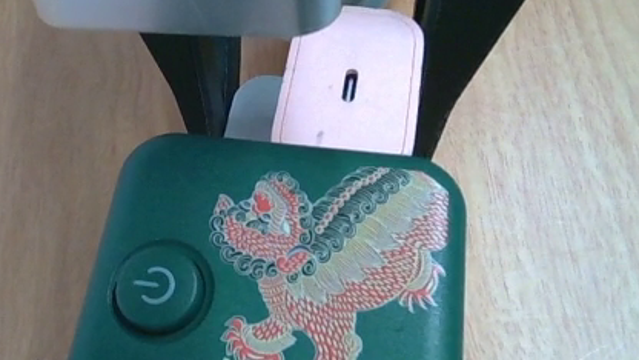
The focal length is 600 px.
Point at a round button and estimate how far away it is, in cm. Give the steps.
Position in the image: (160, 279)
Opposite edges: (158, 243), (158, 333)
Span in the image = 333 − 243 = 90 px
Actual span ≈ 1.3 cm
Depth = focal length × actual span ÷ span in the image = 600 × 1.3 ÷ 90 = 8.7 cm
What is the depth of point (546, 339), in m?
0.176
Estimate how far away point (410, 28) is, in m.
0.126
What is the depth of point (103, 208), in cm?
20.6
